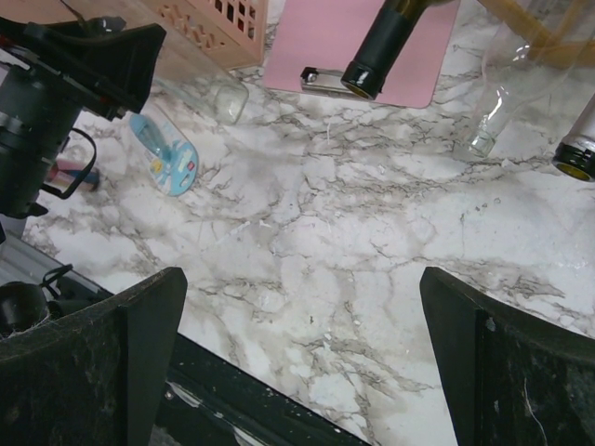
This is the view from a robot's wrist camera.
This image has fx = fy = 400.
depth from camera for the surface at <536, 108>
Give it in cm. ~36.4 cm.
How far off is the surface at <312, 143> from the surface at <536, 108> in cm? ~23.4 cm.
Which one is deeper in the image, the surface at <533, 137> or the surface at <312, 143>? The surface at <312, 143>.
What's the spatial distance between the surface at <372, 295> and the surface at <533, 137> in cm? ~21.9 cm.
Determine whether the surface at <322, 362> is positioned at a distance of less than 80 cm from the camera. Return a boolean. True
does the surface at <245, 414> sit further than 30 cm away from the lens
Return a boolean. True
